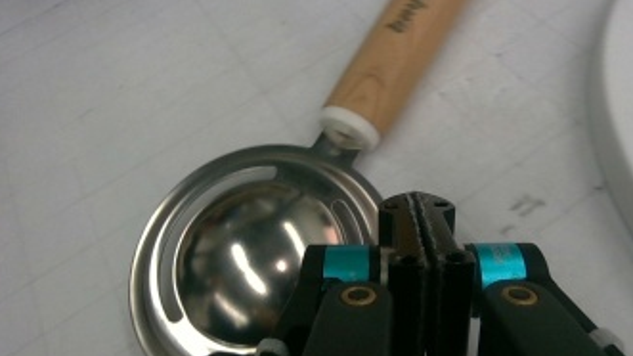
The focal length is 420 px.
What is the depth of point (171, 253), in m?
0.124
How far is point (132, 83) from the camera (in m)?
0.165
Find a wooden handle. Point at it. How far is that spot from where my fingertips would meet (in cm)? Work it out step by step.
Where the fingertips would meet: pixel (401, 238), depth ≈ 11.2 cm
Wooden handle: pixel (375, 85), depth ≈ 12.4 cm
Forward = object depth - fingertip depth = 12.4 - 11.2 = 1.2 cm
Right of the fingertips ≈ -0.7 cm
Down from the fingertips ≈ -4.5 cm
Distance = √(forward² + right² + down²) = √(1.2² + (-0.7)² + (-4.5)²) = 4.7 cm
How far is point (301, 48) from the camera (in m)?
0.159
